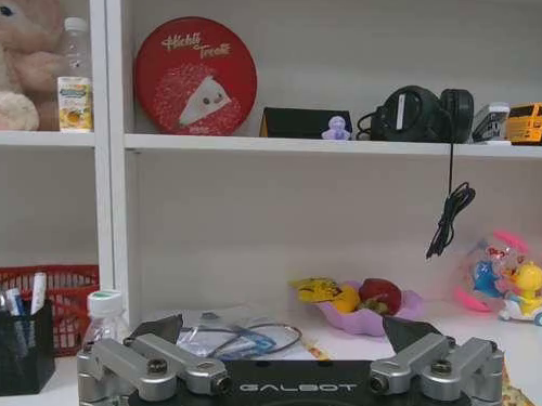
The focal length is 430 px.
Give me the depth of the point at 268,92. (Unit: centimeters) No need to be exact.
The point at 268,92 sits about 85 cm away.
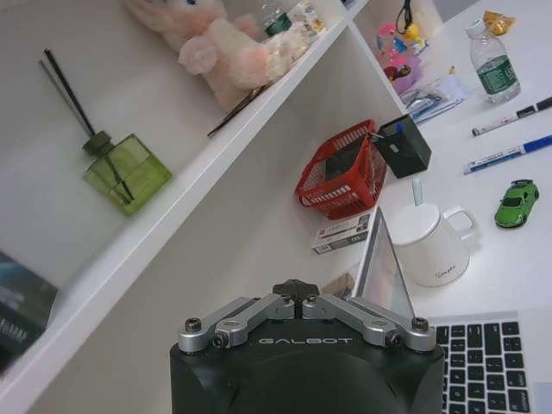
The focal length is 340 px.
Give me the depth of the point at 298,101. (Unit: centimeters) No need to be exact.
The point at 298,101 sits about 88 cm away.
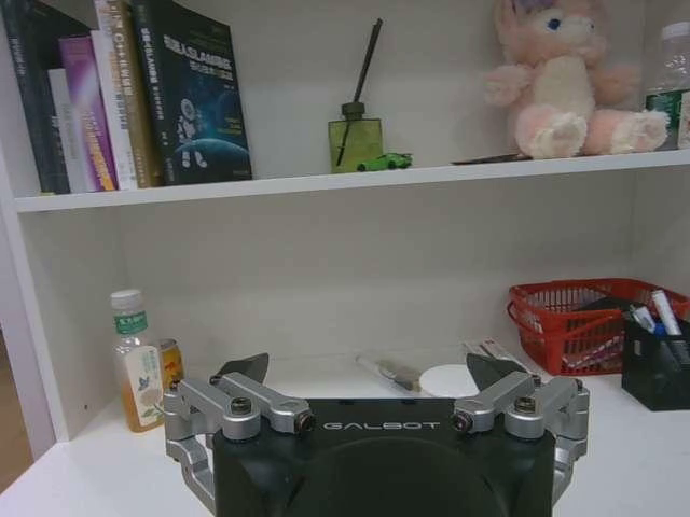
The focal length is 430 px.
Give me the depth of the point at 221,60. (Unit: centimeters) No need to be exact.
The point at 221,60 sits about 68 cm away.
